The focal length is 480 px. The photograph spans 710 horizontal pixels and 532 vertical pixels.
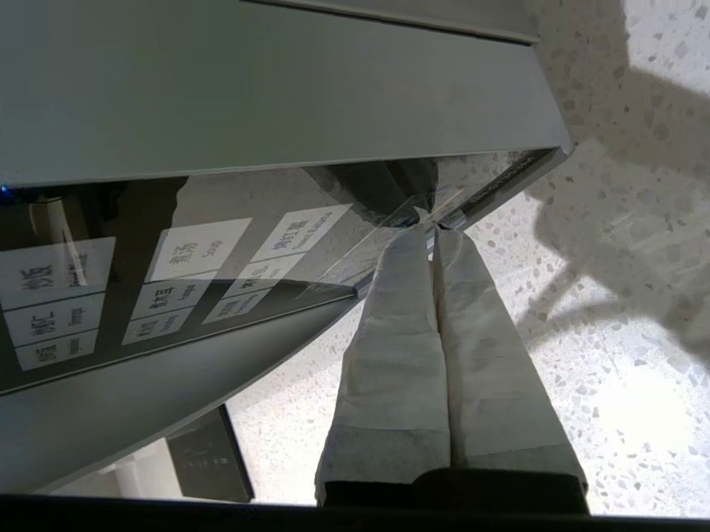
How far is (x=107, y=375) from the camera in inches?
4.84

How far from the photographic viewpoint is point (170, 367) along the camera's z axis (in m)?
0.13

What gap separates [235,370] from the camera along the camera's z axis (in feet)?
0.48

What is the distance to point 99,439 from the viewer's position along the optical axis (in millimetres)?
120

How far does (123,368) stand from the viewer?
124 millimetres

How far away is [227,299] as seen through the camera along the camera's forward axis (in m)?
0.11

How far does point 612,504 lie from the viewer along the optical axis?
0.459 feet
